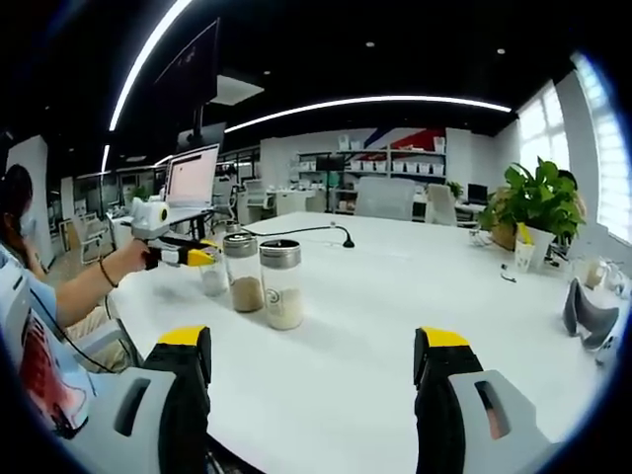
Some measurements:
Out of point (358, 231) and point (252, 218), closest to the camera is point (358, 231).
Comparing how far point (190, 146) and point (456, 185) are from the camera, the farther is point (456, 185).
Relative to the camera, point (245, 198) sits at a depth of 4.1 m.
Point (252, 218) lies at a distance from point (295, 222) of about 3.3 m.
